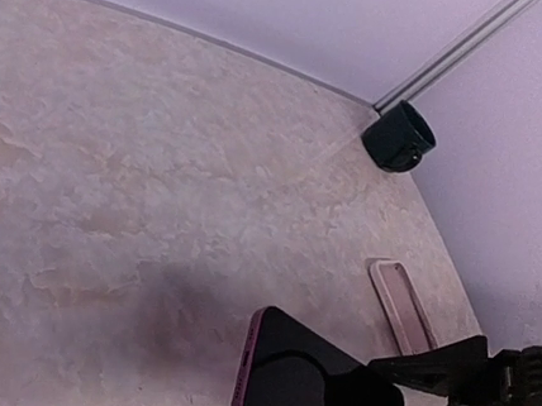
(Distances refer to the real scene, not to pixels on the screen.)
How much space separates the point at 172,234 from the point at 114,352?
4.29 inches

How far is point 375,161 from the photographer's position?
676mm

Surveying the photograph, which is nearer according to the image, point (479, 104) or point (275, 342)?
point (275, 342)

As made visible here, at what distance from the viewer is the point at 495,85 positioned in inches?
28.80

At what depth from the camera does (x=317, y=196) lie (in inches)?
19.91

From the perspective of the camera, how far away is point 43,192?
27.6 cm

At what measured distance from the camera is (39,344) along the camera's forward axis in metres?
0.222

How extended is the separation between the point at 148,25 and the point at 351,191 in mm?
321

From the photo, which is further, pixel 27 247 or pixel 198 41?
pixel 198 41

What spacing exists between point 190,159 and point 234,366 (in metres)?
0.185

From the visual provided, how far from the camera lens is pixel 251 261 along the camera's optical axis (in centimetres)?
37.7

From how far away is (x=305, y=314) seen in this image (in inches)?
15.34

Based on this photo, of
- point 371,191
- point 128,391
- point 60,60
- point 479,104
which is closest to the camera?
point 128,391

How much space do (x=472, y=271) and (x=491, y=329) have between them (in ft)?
0.360

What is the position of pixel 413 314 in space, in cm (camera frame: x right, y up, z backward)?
(17.5, -13.4, -51.7)

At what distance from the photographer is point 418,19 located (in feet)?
2.234

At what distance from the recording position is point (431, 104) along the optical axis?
0.828 m

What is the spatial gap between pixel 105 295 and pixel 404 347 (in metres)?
0.338

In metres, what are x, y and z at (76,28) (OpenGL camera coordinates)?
(-0.186, 0.171, -0.383)

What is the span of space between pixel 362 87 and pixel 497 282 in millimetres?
429

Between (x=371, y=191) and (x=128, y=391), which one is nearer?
(x=128, y=391)

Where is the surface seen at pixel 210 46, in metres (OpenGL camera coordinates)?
(-0.073, 0.196, -0.532)

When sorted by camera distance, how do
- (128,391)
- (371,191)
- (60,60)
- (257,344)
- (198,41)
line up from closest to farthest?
(257,344)
(128,391)
(60,60)
(198,41)
(371,191)
